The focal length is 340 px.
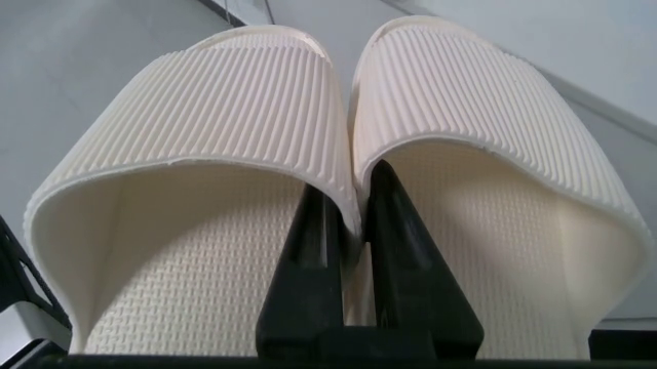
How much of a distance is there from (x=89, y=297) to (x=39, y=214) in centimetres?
3.7

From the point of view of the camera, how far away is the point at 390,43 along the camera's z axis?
5.56 inches

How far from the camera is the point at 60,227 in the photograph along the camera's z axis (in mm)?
101

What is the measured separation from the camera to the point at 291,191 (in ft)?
0.419

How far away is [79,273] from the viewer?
11.0 centimetres

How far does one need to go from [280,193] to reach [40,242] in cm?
7.4

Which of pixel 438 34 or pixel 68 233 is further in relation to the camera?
pixel 438 34

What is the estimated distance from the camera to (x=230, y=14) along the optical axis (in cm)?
141.9

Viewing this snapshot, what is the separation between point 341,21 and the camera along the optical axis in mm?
349

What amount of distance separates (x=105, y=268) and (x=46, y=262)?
0.023 m

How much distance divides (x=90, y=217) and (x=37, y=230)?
17mm

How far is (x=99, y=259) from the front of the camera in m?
0.117

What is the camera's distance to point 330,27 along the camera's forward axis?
0.374 m

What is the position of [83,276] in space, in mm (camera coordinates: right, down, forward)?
(-82, 32, 111)

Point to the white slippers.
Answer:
(339, 122)

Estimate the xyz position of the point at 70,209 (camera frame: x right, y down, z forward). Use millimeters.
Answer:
(-79, 8, 102)
